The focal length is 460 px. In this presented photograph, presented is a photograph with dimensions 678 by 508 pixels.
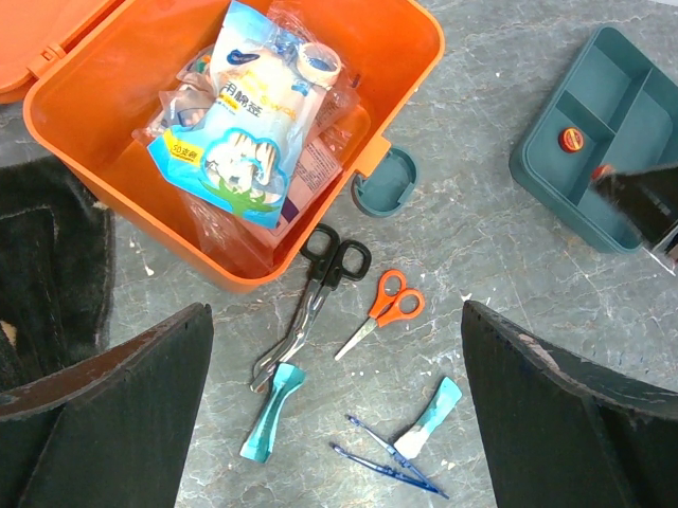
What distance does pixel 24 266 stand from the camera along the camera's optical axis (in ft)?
0.998

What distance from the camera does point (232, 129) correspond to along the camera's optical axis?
29.7cm

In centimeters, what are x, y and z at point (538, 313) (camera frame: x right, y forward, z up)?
(18.9, 43.0, -5.7)

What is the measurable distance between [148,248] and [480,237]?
28.7 centimetres

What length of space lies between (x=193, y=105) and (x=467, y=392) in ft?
1.064

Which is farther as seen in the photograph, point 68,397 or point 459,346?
point 459,346

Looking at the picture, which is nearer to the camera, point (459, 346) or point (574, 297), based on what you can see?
point (459, 346)

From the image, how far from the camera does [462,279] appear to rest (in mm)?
414

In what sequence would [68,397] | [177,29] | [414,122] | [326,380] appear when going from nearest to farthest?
[68,397]
[177,29]
[326,380]
[414,122]

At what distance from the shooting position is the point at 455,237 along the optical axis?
419 mm

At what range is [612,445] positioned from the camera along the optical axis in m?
0.066

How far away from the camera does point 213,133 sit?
29.0cm

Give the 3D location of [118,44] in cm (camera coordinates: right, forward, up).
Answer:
(-12.9, 26.6, 12.2)

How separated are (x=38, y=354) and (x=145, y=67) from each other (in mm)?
205

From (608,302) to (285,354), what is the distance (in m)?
0.327

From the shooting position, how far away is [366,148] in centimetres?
27.0

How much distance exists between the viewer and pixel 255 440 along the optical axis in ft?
1.123

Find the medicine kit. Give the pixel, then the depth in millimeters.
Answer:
(414, 42), 315 millimeters
